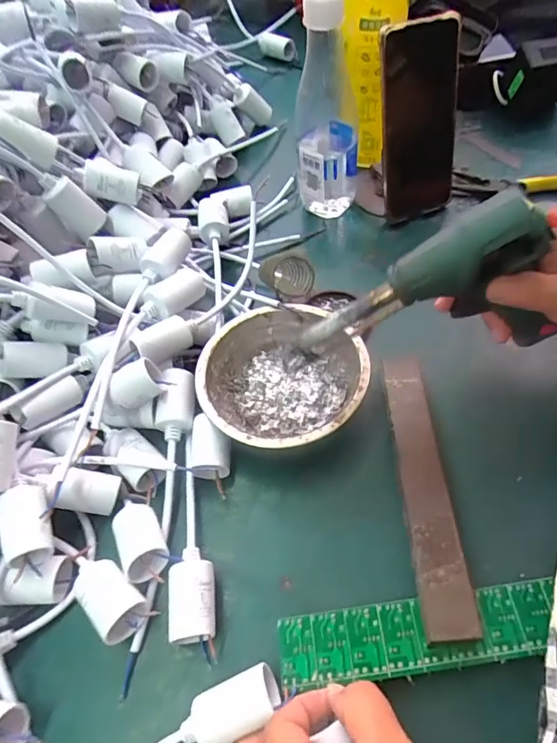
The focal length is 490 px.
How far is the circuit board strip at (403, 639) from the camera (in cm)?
29.1
